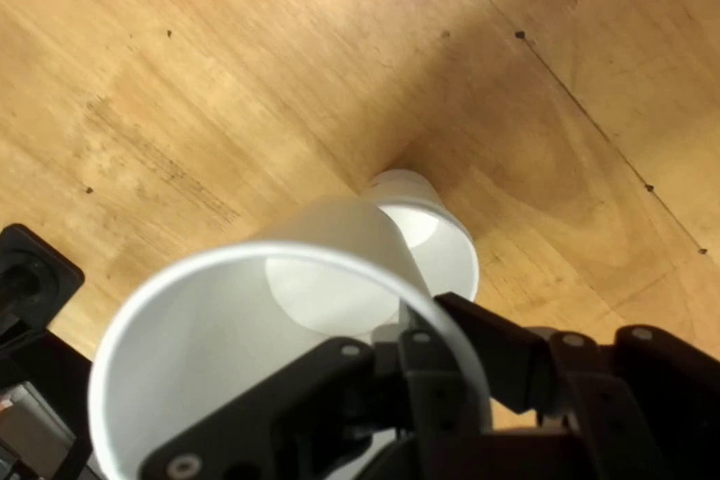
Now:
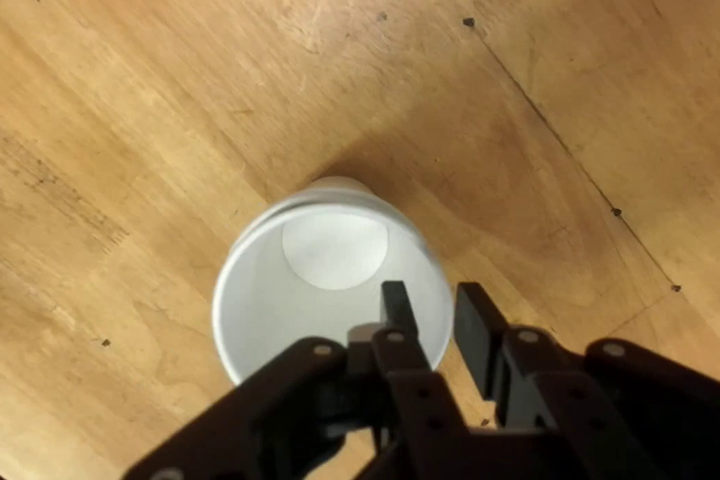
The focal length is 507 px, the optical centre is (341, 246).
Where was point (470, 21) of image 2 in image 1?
[521, 34]
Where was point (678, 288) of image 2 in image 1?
[704, 251]
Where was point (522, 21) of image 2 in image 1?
[567, 30]
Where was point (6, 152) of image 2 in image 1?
[146, 155]
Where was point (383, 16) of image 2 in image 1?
[447, 33]
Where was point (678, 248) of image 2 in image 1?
[705, 218]
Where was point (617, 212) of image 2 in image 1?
[650, 188]
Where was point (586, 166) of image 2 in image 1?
[622, 150]
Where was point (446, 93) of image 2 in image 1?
[499, 94]
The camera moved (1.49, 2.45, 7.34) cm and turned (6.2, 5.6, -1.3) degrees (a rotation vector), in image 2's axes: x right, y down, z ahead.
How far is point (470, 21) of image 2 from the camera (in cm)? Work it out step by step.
Same point in image 1: (521, 34)
Lens distortion: small
Corrected for the turn = (521, 34) rotated by (-6.2, -5.6, 1.3) degrees = (465, 104)
Parallax in y = 104 − 21 = 83 px
Pixels from centre = 104 − 246 = -142 px
Depth = (focal length × move down − pixels from centre × move ahead) / parallax = (507 × 2.45 − (-142) × 7.34) / 83 = (1242.15 − (-1042.28)) / 83 = 2284.43 / 83 = 27.5 cm
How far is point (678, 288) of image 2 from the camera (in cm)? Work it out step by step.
Same point in image 1: (704, 251)
Lens distortion: small
Corrected for the turn = (704, 251) rotated by (-6.2, -5.6, 1.3) degrees = (635, 311)
Parallax in x = 635 − 678 = -43 px
Pixels from centre = 635 − 341 = 294 px
Depth = (focal length × move right − pixels from centre × move ahead) / parallax = (507 × 1.49 − 294 × 7.34) / (-43) = (755.43 − 2157.96) / (-43) = -1402.53 / (-43) = 32.6 cm
